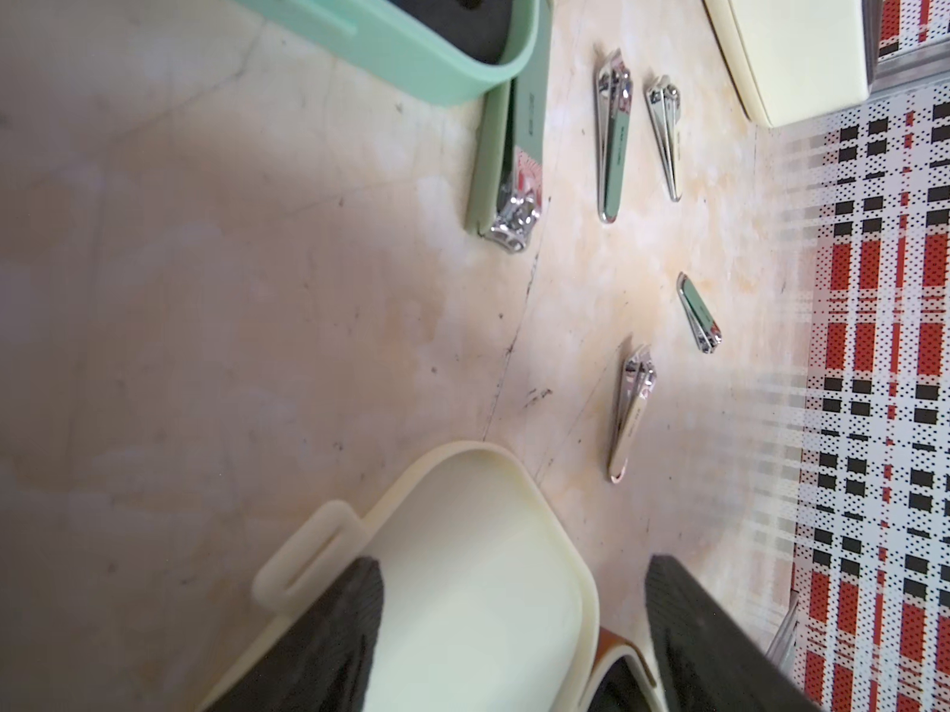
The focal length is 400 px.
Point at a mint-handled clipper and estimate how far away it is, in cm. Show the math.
Location: (503, 209)
Edges: (482, 118), (543, 128)
Size in the image = √((543 − 482)² + (128 − 118)²) = 62 px
Actual size ≈ 1.8 cm
Depth = focal length × actual size ÷ size in the image = 400 × 1.8 ÷ 62 = 11.6 cm
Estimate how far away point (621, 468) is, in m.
0.185
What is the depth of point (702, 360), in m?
0.259
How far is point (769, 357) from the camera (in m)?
0.394
